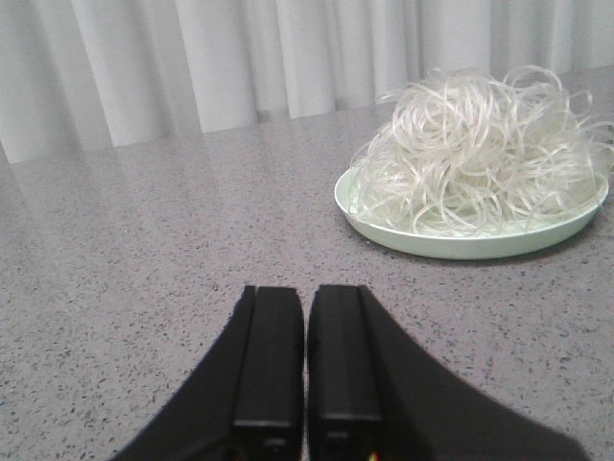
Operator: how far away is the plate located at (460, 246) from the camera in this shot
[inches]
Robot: 10.7 in
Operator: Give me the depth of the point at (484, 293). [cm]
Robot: 25.2 cm
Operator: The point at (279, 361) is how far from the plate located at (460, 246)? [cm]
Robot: 20.9 cm
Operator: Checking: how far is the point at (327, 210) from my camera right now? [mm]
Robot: 377 mm
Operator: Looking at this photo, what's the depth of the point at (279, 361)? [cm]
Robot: 8.5 cm
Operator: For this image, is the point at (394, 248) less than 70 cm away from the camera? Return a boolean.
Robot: true
